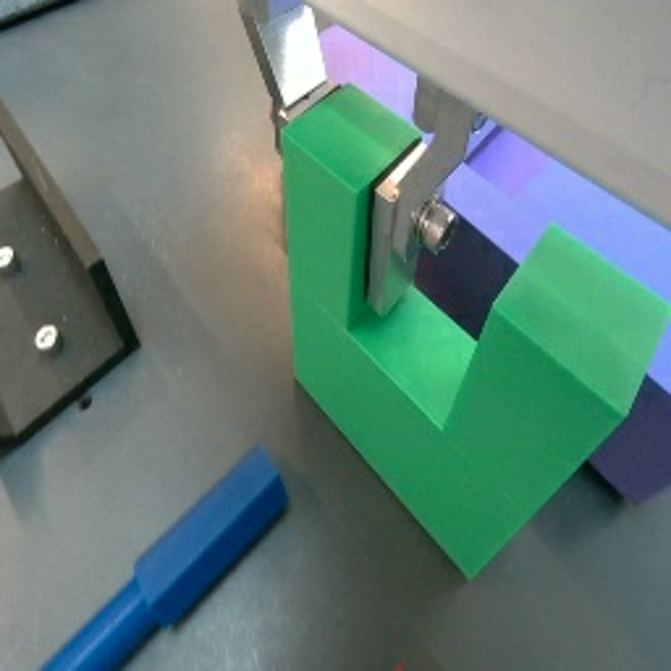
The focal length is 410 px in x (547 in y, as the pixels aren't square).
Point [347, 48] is 54 millimetres above the tabletop.
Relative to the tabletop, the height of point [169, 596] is 17 millimetres.
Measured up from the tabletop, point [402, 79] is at 53 millimetres.
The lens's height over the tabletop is 172 millimetres.
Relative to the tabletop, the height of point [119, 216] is 0 millimetres.
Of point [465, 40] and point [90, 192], point [90, 192] is lower.
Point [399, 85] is 53 millimetres above the tabletop.
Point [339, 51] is 54 millimetres above the tabletop.
